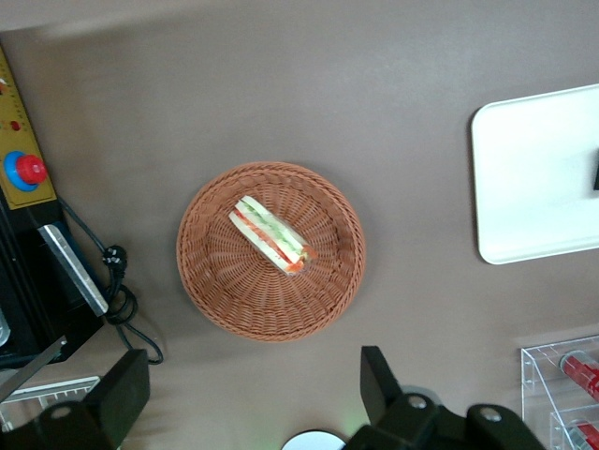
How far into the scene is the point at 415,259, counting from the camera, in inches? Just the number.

24.6

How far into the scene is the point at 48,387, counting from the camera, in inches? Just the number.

26.8

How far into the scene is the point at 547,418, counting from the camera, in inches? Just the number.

27.5

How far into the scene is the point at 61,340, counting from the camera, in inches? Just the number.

20.6

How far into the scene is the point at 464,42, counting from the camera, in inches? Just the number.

21.5

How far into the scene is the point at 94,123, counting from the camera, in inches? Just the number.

22.5

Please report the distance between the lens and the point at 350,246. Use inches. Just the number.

22.9

